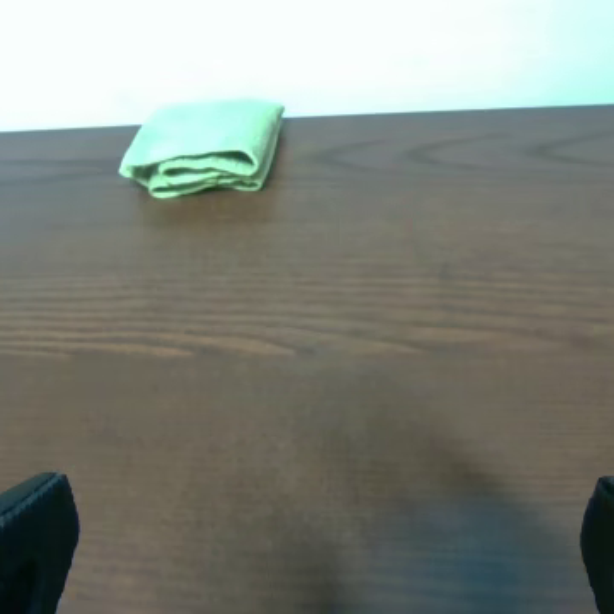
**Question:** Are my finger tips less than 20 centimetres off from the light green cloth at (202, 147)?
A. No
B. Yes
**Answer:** A

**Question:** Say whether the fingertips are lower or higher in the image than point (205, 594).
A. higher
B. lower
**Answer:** A

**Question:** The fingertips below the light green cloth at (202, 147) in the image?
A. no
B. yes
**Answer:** B

